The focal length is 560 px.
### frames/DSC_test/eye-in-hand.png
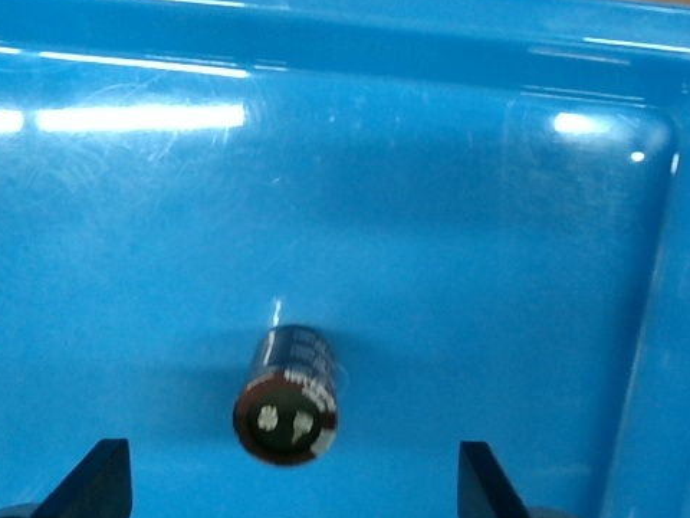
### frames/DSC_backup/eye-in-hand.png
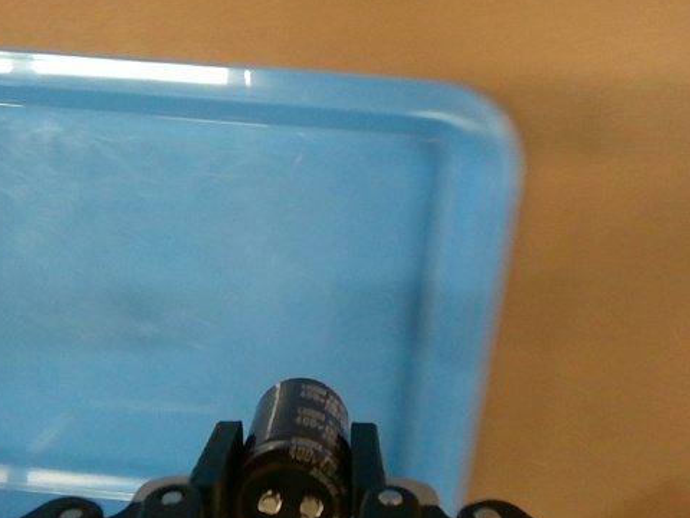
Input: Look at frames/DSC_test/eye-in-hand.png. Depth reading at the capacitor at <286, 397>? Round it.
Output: Around 6in.
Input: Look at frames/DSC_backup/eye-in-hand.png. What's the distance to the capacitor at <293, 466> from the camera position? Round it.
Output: Around 5in.
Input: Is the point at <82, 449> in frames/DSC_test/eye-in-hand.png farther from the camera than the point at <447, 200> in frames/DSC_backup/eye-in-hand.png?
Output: No.
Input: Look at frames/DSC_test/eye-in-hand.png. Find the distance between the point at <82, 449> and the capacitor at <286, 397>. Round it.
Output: Around 4in.
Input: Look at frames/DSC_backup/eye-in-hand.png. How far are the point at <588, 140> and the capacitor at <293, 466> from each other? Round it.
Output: Around 8in.
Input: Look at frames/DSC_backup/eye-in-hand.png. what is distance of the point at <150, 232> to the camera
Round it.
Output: Around 11in.
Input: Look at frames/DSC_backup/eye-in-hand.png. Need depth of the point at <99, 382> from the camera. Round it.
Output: Around 12in.
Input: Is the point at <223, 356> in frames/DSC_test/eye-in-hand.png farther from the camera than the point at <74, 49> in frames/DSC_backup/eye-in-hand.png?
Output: No.
